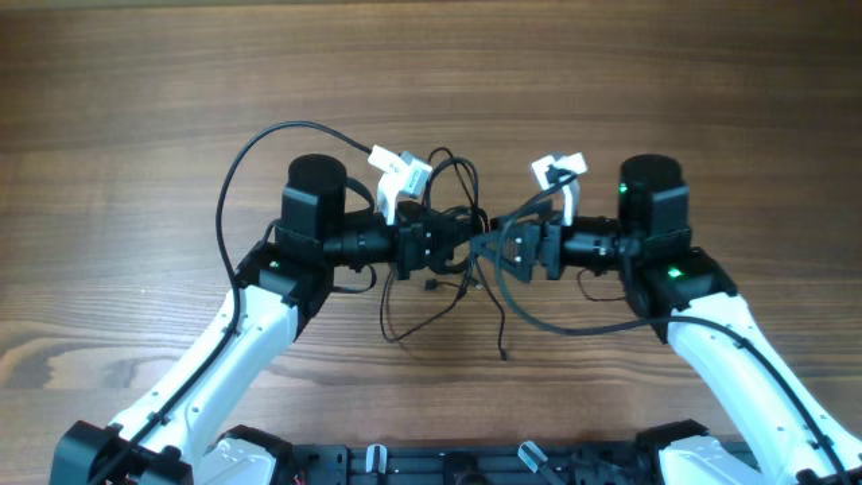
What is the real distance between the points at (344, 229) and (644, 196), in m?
0.30
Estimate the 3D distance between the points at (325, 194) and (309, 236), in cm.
4.5
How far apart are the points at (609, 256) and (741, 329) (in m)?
0.16
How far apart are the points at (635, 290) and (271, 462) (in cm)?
42.3
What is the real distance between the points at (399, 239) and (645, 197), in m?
0.25
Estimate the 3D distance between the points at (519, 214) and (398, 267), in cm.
17.8
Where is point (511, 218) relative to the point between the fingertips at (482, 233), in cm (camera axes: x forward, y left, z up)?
2.9, -3.7, 1.8
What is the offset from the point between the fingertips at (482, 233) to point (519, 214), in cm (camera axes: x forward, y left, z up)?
2.4, -4.6, 2.3
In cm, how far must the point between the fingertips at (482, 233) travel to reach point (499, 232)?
6.5
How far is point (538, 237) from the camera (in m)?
0.63
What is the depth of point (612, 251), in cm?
64.5
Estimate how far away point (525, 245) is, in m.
0.65
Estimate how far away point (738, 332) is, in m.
0.52
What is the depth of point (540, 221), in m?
0.64
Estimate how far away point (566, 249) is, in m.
0.66
